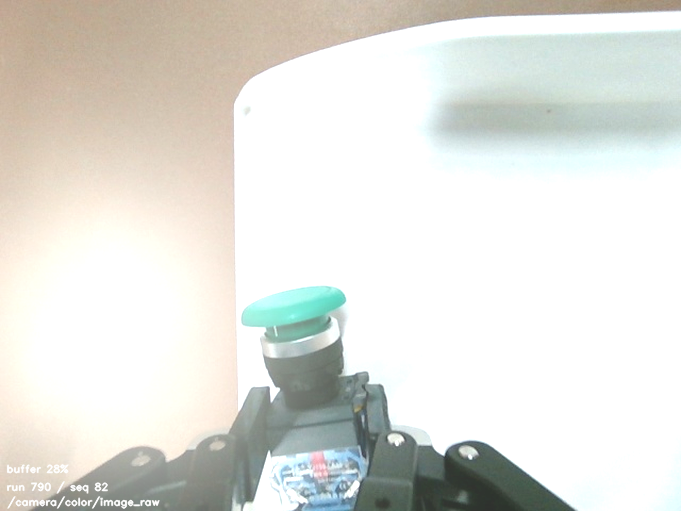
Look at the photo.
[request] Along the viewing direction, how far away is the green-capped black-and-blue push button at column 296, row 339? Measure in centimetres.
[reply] Roughly 14.2 cm.
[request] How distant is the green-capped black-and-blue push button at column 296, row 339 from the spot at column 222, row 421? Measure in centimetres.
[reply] Roughly 16.3 cm.
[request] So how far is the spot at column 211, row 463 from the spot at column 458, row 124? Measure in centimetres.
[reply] Roughly 15.0 cm.
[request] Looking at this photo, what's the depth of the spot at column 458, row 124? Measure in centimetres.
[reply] Roughly 17.0 cm.
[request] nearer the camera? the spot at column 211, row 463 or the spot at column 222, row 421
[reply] The spot at column 211, row 463.
